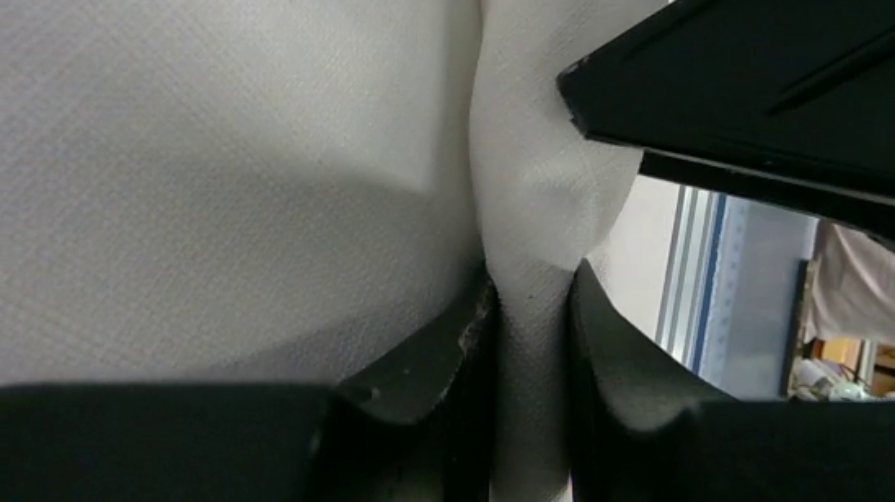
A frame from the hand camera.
Query: Is the soft white cloth napkin seen at 546,39 less than 2.2 centimeters from where the fingers end?
Result: Nope
